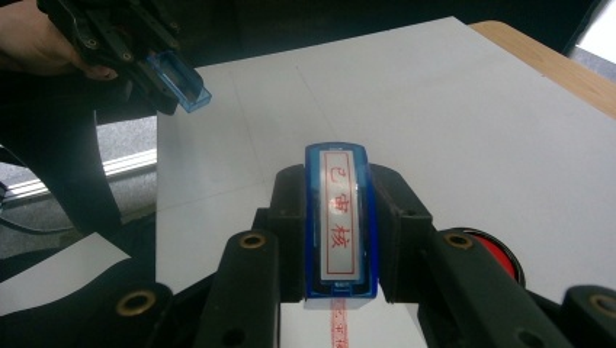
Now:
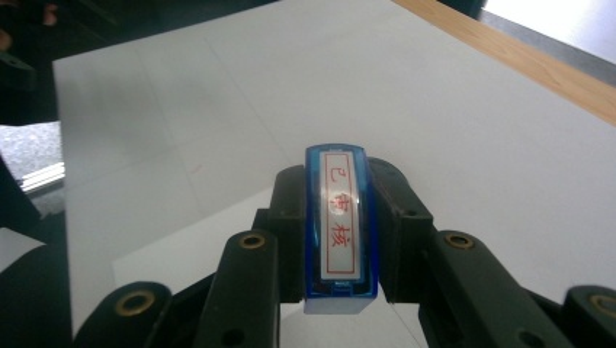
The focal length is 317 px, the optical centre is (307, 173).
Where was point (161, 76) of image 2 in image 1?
[253, 101]
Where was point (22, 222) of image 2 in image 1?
[105, 221]
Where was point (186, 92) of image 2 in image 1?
[277, 122]
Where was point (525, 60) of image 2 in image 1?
out of view
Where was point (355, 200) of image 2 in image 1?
moved
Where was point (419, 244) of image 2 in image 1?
on the gripper
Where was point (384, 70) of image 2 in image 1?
[487, 123]
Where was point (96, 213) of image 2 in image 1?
[184, 241]
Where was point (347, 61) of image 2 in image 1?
[446, 108]
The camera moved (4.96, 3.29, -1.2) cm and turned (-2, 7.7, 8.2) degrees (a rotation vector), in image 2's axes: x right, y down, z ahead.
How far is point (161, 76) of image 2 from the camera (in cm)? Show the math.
Match in image 1: (253, 101)
Lens distortion: small
Corrected for the turn = (253, 101) rotated by (2, -7.7, -8.2) degrees = (196, 99)
Shift in x = 196 - 161 = 35 px
Pixels from centre = 196 - 307 = -111 px
Depth = (focal length * move right - pixels from centre * move ahead) / shift = (317 * 4.96 - (-111) * (-1.2)) / 35 = (1572.32 - 133.2) / 35 = 1439.12 / 35 = 41.1 cm
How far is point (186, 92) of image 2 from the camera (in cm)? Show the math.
Match in image 1: (277, 122)
Lens distortion: small
Corrected for the turn = (277, 122) rotated by (2, -7.7, -8.2) degrees = (225, 117)
Shift in x = 225 - 186 = 39 px
Pixels from centre = 225 - 307 = -82 px
Depth = (focal length * move right - pixels from centre * move ahead) / shift = (317 * 4.96 - (-82) * (-1.2)) / 39 = (1572.32 - 98.4) / 39 = 1473.92 / 39 = 37.8 cm
